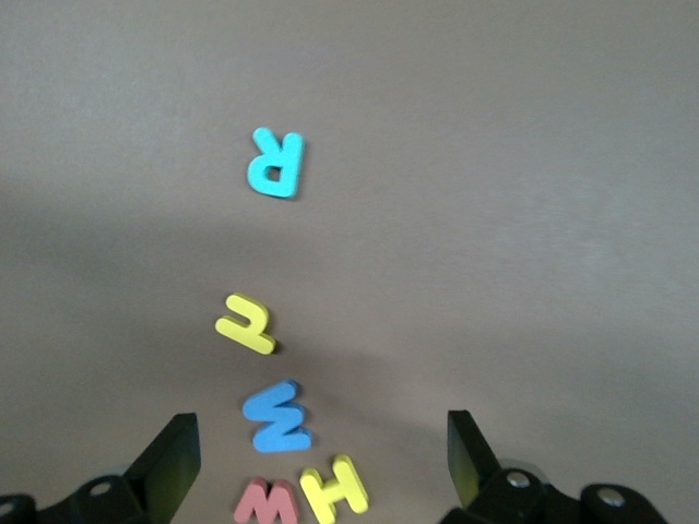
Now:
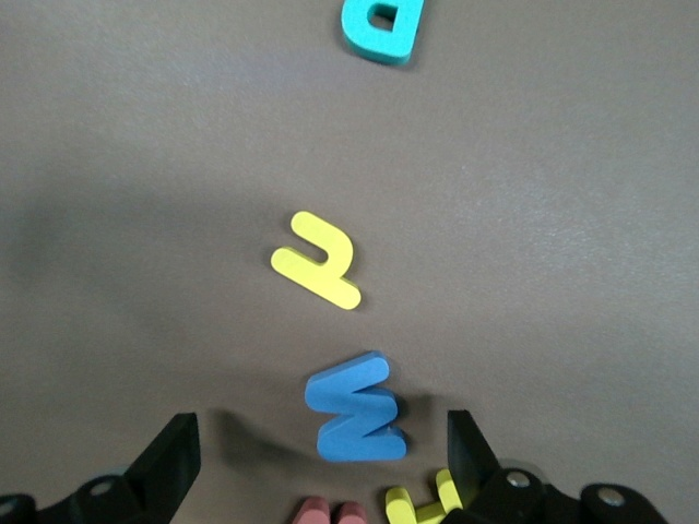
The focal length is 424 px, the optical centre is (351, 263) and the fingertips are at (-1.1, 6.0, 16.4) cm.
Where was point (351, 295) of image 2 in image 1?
[267, 345]
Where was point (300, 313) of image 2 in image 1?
[237, 358]
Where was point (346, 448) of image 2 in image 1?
[272, 443]
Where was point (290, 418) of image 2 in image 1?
[233, 426]
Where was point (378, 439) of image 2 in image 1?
[293, 436]
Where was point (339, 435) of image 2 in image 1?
[267, 435]
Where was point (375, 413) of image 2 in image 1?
[289, 419]
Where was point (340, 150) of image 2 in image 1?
[255, 252]
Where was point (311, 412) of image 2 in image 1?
[247, 421]
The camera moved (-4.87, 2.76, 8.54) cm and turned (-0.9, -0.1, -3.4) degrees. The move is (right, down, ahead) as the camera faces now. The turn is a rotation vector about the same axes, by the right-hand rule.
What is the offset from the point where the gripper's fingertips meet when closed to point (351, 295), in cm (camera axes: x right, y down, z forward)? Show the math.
Same point in image 1: (267, 345)
Lens distortion: small
Corrected for the turn = (267, 345) rotated by (0.9, 0.1, 3.4) degrees = (264, 333)
Shift in x = 264 − 351 = -87 px
Pixels from centre = 264 − 351 = -87 px
Depth = (focal length × move right − pixels from centre × move ahead) ÷ shift = (424 × (-4.87) − (-87) × 8.54) ÷ (-87) = (-2064.88 − (-742.98)) ÷ (-87) = -1321.9 ÷ (-87) = 15.2 cm
Right of the camera = (x − centre x) × depth ÷ focal length = (351 − 351) × 15.2 ÷ 424 = 0.0 cm
Down from the camera = (y − centre y) × depth ÷ focal length = (295 − 263) × 15.2 ÷ 424 = 1.1 cm
Offset = (right, down, depth) − fingertips = (0.0, 1.1, 15.2) − (-1.1, 6.0, 16.4) = (1.1, -4.9, -1.2) cm
Is that point where the fingertips would close? no
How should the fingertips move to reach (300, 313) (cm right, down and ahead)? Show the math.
Same point in image 1: (237, 358)
Lens distortion: small
Corrected for the turn = (237, 358) rotated by (0.9, 0.1, 3.4) degrees = (233, 344)
Shift in x = 233 − 300 = -67 px
Pixels from centre = 233 − 351 = -118 px
Depth = (focal length × move right − pixels from centre × move ahead) ÷ shift = (424 × (-4.87) − (-118) × 8.54) ÷ (-67) = (-2064.88 − (-1007.72)) ÷ (-67) = -1057.16 ÷ (-67) = 15.8 cm
Right of the camera = (x − centre x) × depth ÷ focal length = (300 − 351) × 15.8 ÷ 424 = -1.9 cm
Down from the camera = (y − centre y) × depth ÷ focal length = (313 − 263) × 15.8 ÷ 424 = 1.9 cm
Offset = (right, down, depth) − fingertips = (-1.9, 1.9, 15.8) − (-1.1, 6.0, 16.4) = (-0.8, -4.1, -0.6) cm
Is that point where the fingertips would close? no
